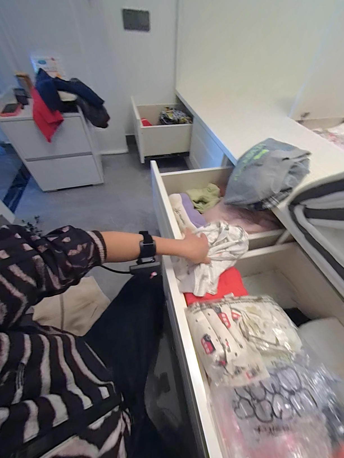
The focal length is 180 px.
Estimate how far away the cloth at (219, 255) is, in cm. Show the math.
Opposite edges: (233, 225), (182, 293)
Real span ≈ 25.1 cm
Apparent span = √((233 − 182)² + (293 − 225)²) = 85 px
Depth = focal length × real span / apparent span = 180 × 25.1 / 85 = 53.2 cm
